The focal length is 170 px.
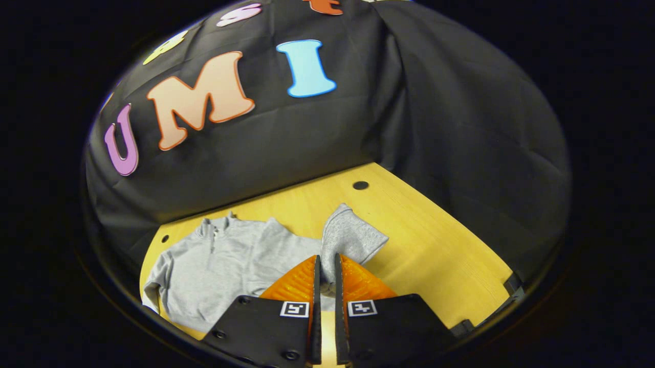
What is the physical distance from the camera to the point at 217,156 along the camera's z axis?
470 millimetres

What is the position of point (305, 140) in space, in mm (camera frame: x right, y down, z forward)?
(-83, -197, 575)

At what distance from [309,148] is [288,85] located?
0.288m

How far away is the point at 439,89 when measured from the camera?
490 mm

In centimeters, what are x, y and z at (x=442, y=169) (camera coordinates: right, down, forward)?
(60.3, -11.0, 70.8)

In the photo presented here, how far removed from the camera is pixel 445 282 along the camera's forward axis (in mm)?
216

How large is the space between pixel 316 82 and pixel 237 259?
69.6cm

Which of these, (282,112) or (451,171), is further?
(451,171)

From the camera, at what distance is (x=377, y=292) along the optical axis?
77mm

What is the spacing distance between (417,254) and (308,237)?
0.887 feet

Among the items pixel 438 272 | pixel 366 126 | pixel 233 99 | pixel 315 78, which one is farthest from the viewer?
pixel 366 126

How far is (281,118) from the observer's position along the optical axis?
51.1 centimetres

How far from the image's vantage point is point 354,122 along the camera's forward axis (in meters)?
0.620

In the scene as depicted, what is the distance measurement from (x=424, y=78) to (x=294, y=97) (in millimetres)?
635

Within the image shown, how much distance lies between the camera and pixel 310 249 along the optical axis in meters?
0.367

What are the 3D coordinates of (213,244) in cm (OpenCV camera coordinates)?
(-33.4, 18.4, 36.8)

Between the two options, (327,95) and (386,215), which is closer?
(386,215)

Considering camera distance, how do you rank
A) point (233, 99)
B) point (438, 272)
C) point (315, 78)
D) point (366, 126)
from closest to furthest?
point (438, 272) < point (233, 99) < point (315, 78) < point (366, 126)

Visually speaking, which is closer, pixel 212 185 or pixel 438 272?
pixel 438 272

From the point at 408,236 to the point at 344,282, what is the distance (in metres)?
0.332

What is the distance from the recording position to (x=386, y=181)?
60.1cm

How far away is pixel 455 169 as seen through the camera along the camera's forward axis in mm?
634

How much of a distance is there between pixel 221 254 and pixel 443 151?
1003 millimetres
